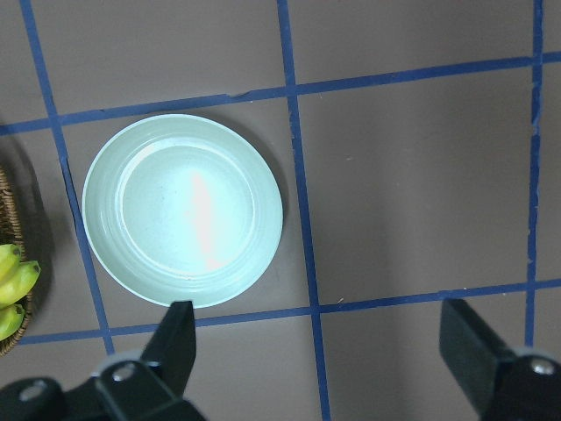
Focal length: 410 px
How far is it from the fingertips to the round pale mint-green plate at pixel (182, 210)? Measure in millimeters. Use a full sentence. Right now, the round pale mint-green plate at pixel (182, 210) is 292 mm from the gripper tips.
